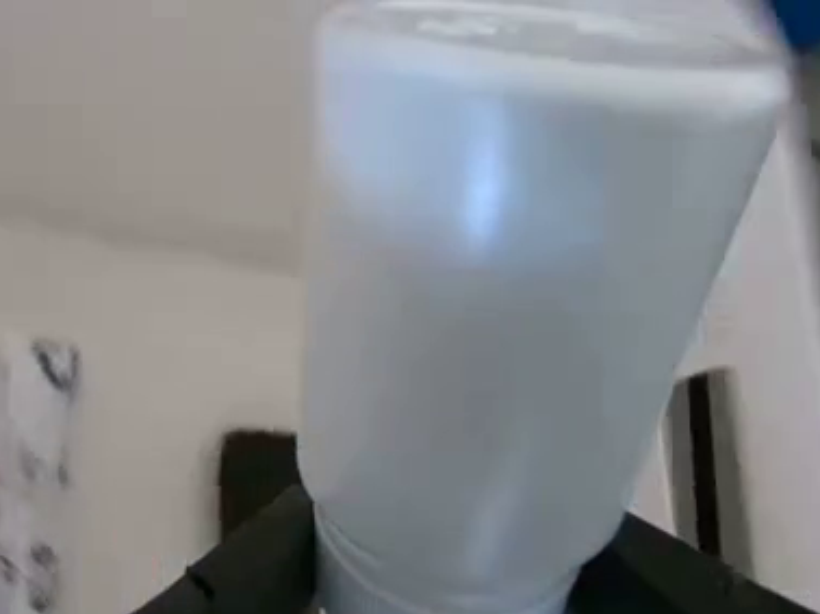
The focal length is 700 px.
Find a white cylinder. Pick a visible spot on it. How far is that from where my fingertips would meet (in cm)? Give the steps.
Where the fingertips would meet: at (431, 514), depth ≈ 10.9 cm
White cylinder: at (545, 137), depth ≈ 5.7 cm
Forward = object depth - fingertip depth = 5.7 - 10.9 = -5.2 cm
Right of the fingertips ≈ 0.4 cm
Down from the fingertips ≈ -3.9 cm
Total distance = √(forward² + right² + down²) = √((-5.2)² + 0.4² + (-3.9)²) = 6.5 cm
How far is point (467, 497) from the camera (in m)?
0.075
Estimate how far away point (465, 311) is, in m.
0.066
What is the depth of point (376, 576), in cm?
8.4
